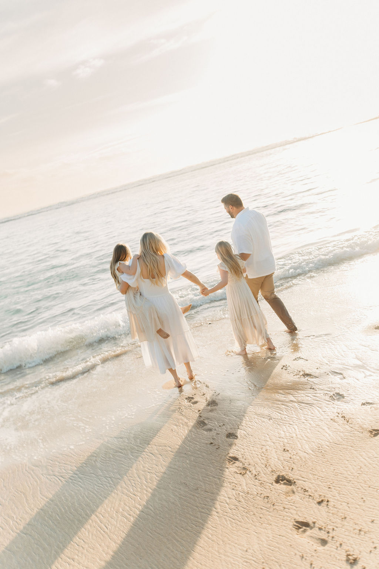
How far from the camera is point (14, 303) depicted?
1252cm

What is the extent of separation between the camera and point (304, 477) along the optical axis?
9.16ft

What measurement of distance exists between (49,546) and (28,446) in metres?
1.70

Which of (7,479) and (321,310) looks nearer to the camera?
(7,479)

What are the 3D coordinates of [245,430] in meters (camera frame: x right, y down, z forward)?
(0.50, 1.30, 3.54)

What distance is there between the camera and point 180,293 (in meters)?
9.09

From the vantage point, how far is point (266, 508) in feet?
8.71

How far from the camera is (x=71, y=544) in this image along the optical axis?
115 inches

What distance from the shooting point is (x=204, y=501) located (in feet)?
9.53

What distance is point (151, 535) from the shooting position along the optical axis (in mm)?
2754

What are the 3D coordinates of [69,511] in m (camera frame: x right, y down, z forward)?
(-0.99, 1.86, 3.27)

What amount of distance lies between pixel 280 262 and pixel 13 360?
586 cm

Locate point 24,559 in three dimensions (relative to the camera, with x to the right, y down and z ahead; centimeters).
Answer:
(-121, 202, 292)

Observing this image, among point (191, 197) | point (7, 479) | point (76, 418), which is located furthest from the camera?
point (191, 197)

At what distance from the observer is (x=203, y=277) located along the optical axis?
32.1 ft

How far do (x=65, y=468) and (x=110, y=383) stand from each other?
1738 millimetres

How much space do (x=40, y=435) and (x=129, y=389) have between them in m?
1.18

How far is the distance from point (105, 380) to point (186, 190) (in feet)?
100

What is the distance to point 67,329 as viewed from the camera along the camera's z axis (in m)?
8.23

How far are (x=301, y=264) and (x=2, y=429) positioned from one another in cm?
617

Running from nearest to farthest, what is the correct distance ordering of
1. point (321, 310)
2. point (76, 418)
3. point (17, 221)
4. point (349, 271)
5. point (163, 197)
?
point (76, 418)
point (321, 310)
point (349, 271)
point (163, 197)
point (17, 221)

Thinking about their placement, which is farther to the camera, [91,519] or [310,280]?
[310,280]

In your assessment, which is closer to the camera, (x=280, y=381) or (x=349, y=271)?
(x=280, y=381)
